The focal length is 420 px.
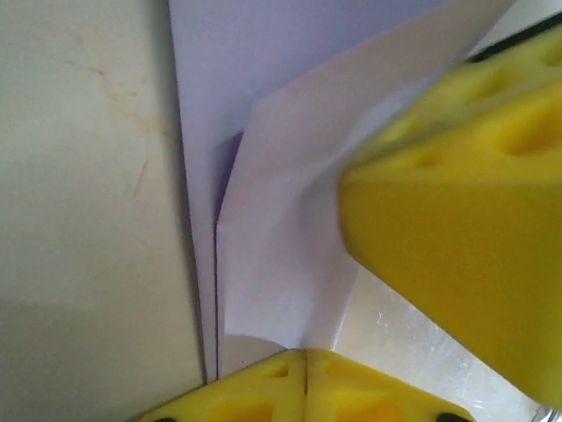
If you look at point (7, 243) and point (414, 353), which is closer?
point (7, 243)

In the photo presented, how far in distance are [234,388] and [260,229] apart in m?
0.028

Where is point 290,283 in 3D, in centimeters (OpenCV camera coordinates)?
(0.2, 1.5, 8.5)

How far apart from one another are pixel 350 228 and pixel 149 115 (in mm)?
35

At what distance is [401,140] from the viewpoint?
65 mm

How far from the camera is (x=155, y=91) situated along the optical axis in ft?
0.203

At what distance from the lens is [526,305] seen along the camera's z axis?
0.152 ft

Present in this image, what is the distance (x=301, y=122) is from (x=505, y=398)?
7.29 inches

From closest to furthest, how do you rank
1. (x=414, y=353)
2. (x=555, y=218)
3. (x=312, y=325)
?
(x=555, y=218), (x=312, y=325), (x=414, y=353)

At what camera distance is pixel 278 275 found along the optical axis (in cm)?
8.2

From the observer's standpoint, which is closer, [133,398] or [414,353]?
[133,398]

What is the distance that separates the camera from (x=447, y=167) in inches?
2.05

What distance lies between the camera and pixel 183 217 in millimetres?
69

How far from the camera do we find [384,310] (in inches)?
4.38

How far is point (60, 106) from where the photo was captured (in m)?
0.055

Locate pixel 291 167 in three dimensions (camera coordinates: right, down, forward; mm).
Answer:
(2, -8, 79)

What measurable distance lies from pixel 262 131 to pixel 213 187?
0.043 ft

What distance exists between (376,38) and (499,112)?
0.041 meters

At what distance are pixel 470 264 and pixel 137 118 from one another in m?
0.049

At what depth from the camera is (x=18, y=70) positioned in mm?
51

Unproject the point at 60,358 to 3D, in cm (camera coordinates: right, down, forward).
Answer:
(-3.2, 2.1, 6.1)

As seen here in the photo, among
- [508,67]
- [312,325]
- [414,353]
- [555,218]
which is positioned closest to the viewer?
[555,218]

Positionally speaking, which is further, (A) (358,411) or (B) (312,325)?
(B) (312,325)
